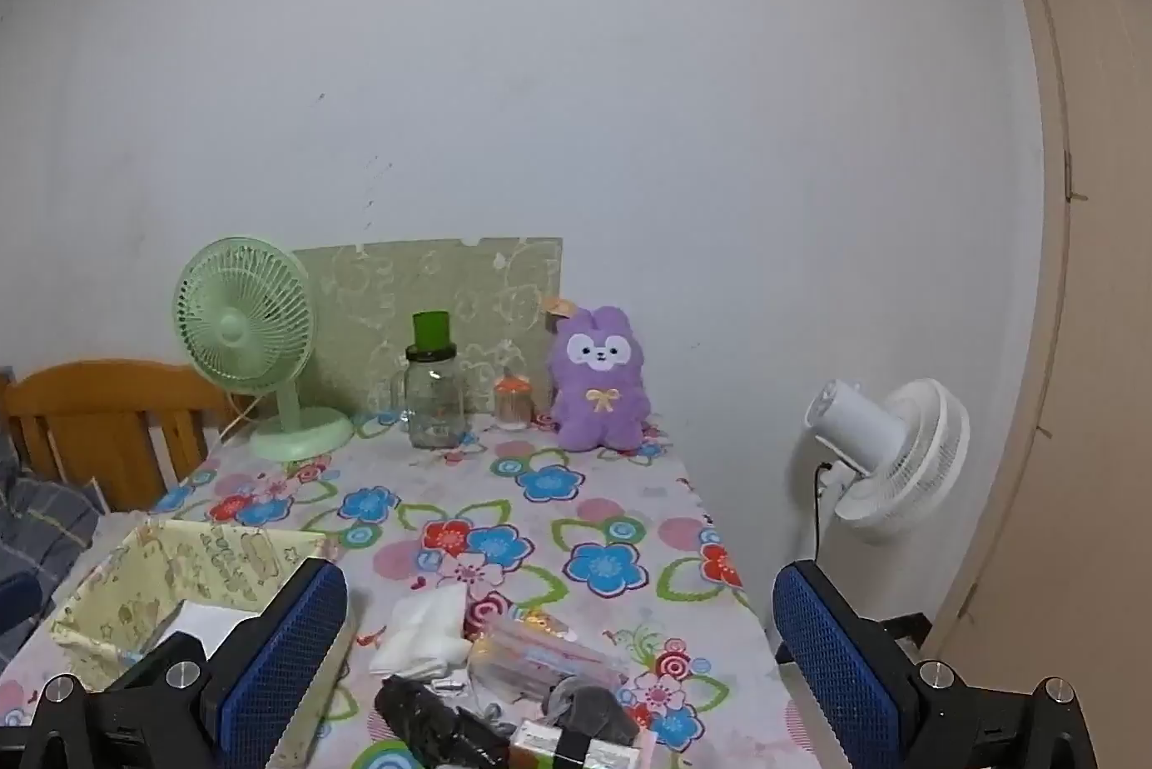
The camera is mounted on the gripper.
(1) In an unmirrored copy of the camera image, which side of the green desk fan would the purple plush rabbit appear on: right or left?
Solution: right
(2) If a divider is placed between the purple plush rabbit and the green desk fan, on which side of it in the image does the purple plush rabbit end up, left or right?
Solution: right
